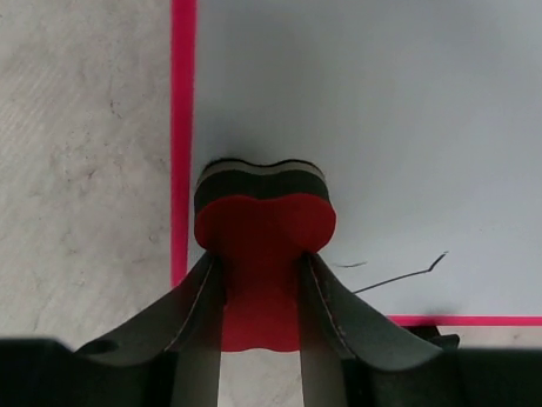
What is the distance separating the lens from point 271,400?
0.697 feet

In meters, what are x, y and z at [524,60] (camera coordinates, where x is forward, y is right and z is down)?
(0.121, 0.067, -0.037)

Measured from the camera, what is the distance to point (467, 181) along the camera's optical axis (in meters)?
0.145

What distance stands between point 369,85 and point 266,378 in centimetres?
14.5

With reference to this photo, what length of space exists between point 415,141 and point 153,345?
9.5cm

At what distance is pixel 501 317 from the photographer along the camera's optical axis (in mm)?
196

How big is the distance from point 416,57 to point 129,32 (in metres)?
0.124

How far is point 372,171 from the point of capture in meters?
0.139

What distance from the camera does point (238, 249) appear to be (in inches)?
5.33

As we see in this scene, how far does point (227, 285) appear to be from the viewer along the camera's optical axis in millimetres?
141

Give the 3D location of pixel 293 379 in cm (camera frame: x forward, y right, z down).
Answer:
(21.4, 1.0, 8.2)

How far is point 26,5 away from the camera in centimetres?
18.2

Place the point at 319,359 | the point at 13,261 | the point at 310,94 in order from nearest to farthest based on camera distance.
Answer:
the point at 319,359
the point at 310,94
the point at 13,261

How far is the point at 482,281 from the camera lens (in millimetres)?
178

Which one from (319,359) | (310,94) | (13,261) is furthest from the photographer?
(13,261)

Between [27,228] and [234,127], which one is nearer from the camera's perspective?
[234,127]

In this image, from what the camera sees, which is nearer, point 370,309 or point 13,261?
point 370,309

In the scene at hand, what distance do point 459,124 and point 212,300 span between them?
86 mm

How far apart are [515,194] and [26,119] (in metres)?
0.186

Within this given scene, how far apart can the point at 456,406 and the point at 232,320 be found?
12.1cm

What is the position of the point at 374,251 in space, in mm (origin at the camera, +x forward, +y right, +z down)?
(160, 36, 17)

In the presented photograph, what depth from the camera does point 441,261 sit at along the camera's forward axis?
0.551 ft
